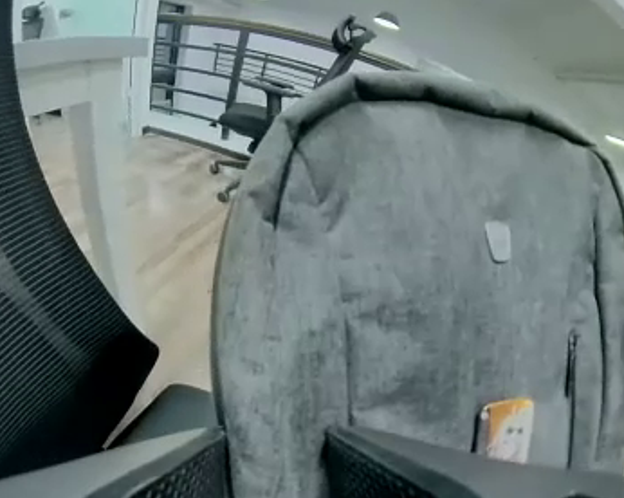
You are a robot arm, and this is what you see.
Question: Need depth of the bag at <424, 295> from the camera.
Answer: Roughly 0.129m.

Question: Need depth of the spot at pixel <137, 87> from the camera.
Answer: Roughly 1.791m.

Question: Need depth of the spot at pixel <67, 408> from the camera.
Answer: Roughly 0.145m.

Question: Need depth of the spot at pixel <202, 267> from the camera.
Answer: Roughly 1.065m.

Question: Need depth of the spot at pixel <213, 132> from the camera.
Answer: Roughly 2.232m.

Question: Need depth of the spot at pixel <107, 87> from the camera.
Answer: Roughly 0.264m.

